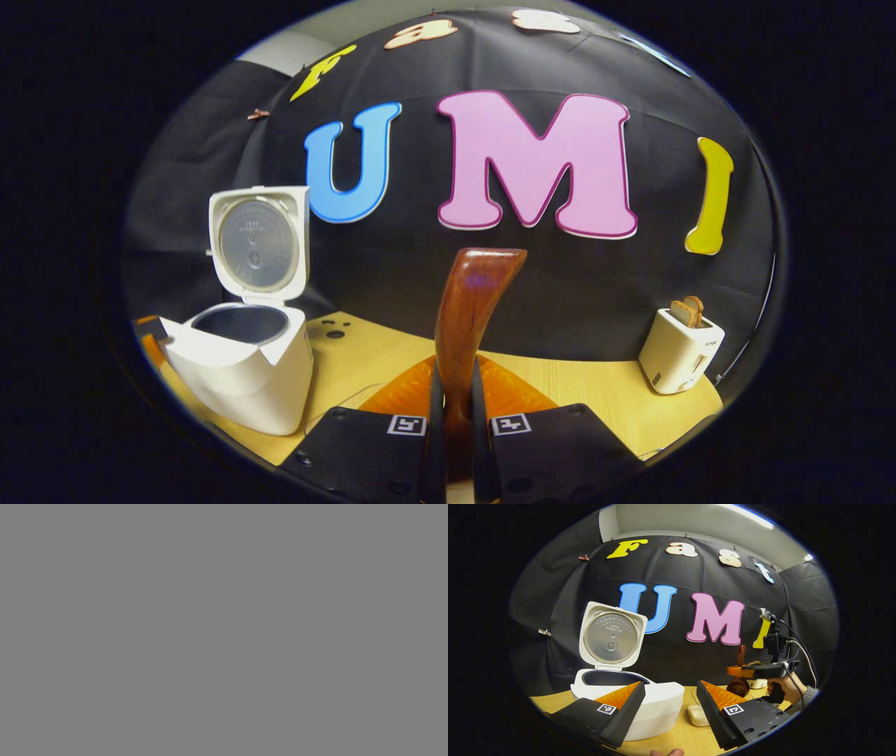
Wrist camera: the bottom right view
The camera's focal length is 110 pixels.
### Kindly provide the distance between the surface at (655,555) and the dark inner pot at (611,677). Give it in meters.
0.881 meters.

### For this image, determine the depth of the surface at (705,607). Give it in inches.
23.5 inches.

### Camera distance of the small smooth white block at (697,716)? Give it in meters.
0.268 meters.

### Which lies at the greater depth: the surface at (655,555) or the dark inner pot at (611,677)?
The surface at (655,555).

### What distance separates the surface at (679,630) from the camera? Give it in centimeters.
60.3 centimeters.

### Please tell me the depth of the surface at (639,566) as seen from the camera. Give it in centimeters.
60.8 centimeters.

